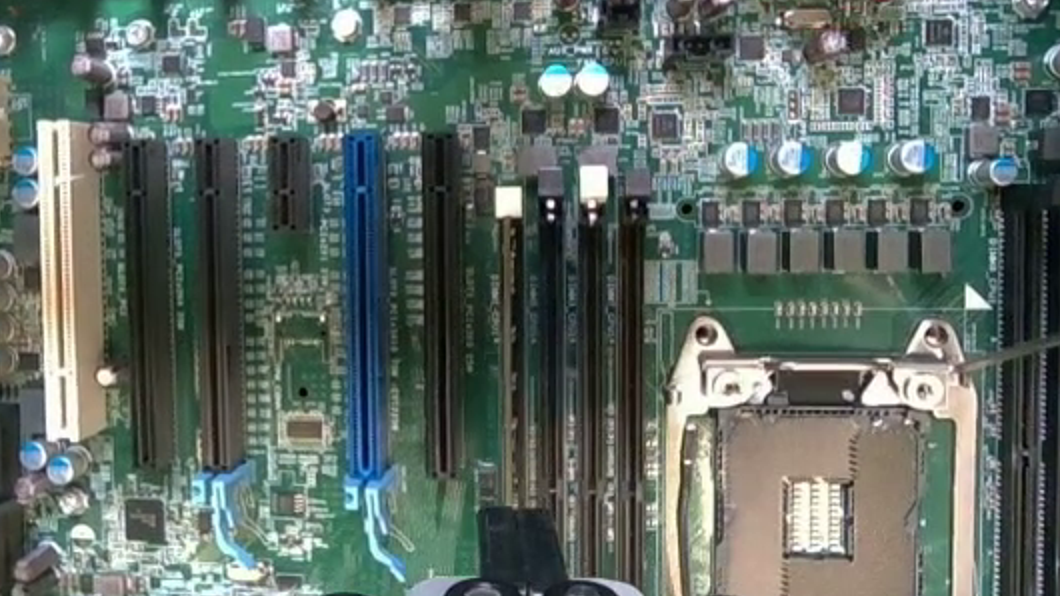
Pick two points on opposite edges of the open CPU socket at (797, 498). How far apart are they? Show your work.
Actual span ~ 7.7 cm
Edge pixels: (665, 498), (973, 498)
Apparent span = 973 - 665 = 308 px
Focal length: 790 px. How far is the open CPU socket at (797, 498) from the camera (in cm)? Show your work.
Depth = focal length * actual span / apparent span = 790 * 7.7 / 308 = 19.8 cm
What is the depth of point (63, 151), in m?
0.206
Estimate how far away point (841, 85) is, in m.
0.198
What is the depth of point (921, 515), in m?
0.198
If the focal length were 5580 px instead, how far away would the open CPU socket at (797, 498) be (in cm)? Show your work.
Depth = focal length * actual span / apparent span = 5580 * 7.7 / 308 = 139.5 cm
